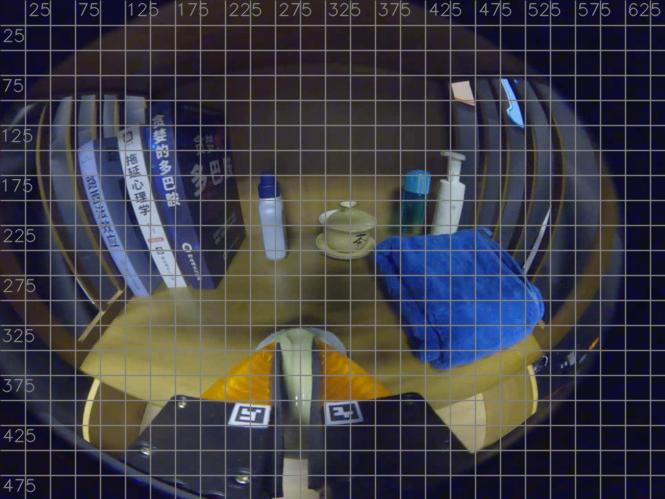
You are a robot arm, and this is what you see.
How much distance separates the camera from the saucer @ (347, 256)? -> approx. 316 mm
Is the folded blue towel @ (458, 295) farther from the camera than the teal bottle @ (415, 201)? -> no
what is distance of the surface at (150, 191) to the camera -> approx. 181 mm
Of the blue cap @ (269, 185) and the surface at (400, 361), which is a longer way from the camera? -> the blue cap @ (269, 185)
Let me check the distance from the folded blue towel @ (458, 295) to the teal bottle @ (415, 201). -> approx. 181 mm
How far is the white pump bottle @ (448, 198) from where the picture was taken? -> approx. 314 mm
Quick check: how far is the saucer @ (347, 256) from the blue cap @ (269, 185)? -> approx. 152 mm
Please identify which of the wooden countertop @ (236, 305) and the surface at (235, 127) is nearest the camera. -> the wooden countertop @ (236, 305)
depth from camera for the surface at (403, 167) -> approx. 368 mm
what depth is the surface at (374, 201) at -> approx. 400 mm
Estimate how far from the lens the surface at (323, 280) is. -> approx. 287 mm
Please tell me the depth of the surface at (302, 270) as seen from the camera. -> approx. 305 mm
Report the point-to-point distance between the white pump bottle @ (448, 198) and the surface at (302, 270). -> approx. 257 mm
